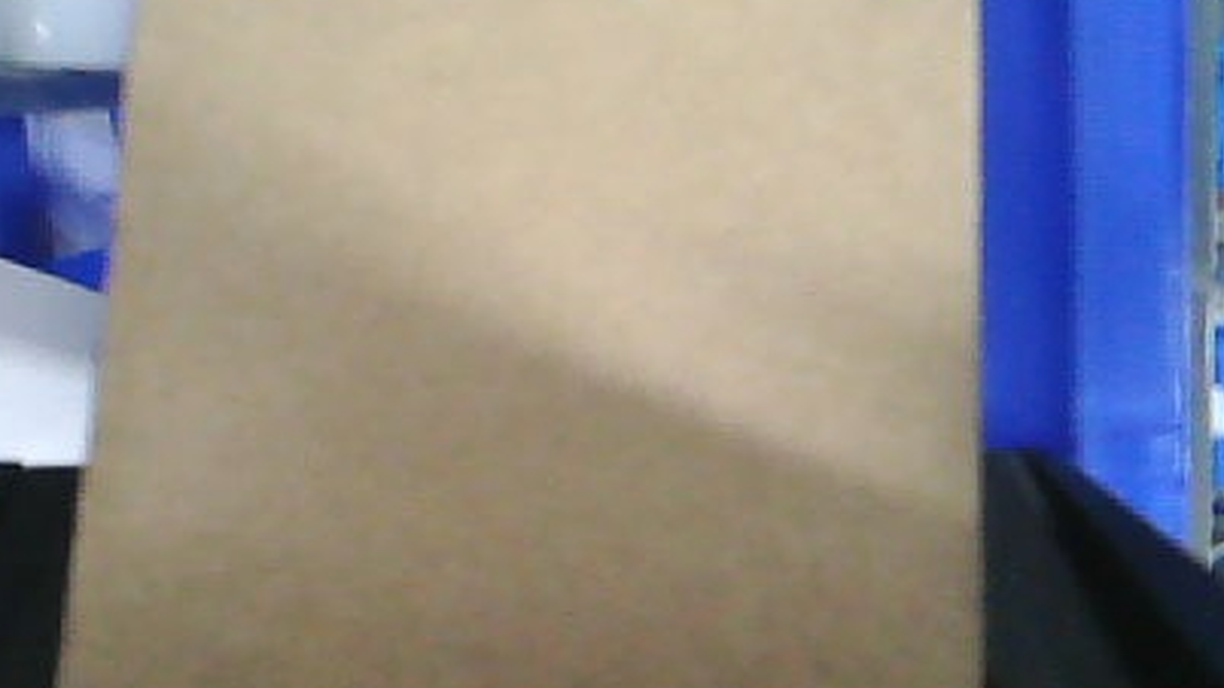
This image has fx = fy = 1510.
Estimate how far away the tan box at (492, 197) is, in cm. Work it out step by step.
Physical size ≈ 5.1 cm
Endpoints: (126, 197), (978, 197)
Apparent size = 978 - 126 = 852 px
Distance = focal length · physical size / apparent size = 1510 · 5.1 / 852 = 9.0 cm
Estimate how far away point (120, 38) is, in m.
0.301
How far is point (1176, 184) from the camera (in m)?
0.249
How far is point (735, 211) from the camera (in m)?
0.087
